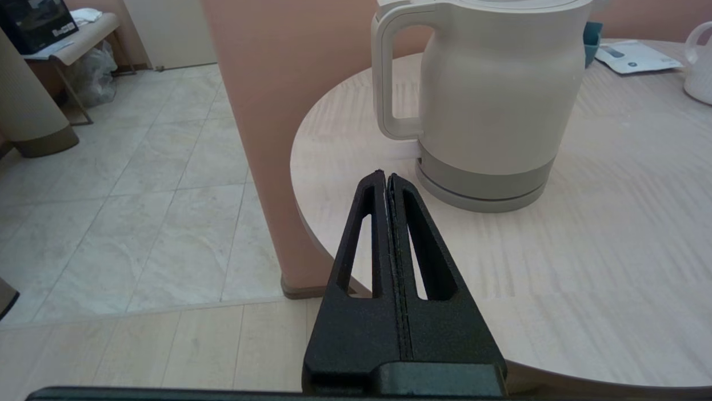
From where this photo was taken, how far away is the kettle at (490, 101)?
Approximately 31.0 centimetres.

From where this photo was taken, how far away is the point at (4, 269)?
Approximately 136.9 centimetres.

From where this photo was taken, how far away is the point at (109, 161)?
Approximately 182.8 centimetres.

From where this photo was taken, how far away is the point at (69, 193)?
Approximately 166.7 centimetres.

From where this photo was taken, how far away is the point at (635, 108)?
Approximately 53.9 centimetres.

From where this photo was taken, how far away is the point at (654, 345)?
Approximately 27.1 centimetres.

